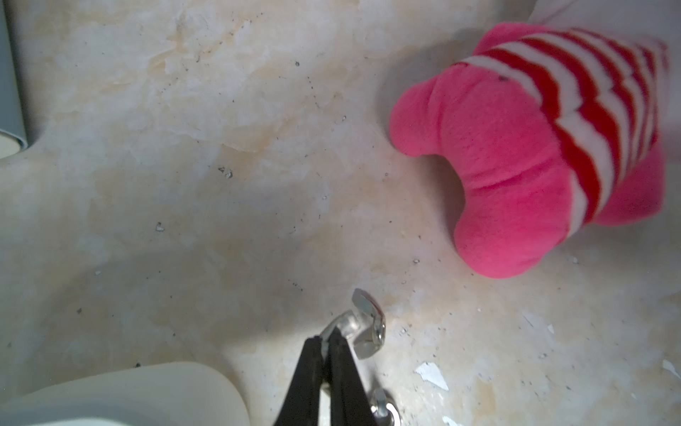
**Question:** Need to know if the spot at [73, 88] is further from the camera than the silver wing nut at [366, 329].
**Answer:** Yes

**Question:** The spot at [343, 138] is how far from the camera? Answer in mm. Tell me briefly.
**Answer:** The spot at [343, 138] sits 161 mm from the camera.

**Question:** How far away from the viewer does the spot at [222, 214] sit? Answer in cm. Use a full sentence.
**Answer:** The spot at [222, 214] appears at a camera distance of 15.3 cm.

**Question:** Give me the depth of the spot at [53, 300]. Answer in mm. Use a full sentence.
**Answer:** From the viewpoint of this photo, the spot at [53, 300] is 146 mm away.

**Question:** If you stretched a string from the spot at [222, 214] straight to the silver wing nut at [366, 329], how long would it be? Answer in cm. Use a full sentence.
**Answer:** The real-world distance between the spot at [222, 214] and the silver wing nut at [366, 329] is approximately 11.1 cm.

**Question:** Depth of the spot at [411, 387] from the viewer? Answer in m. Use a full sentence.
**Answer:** Looking through the camera, the spot at [411, 387] is about 0.138 m away.

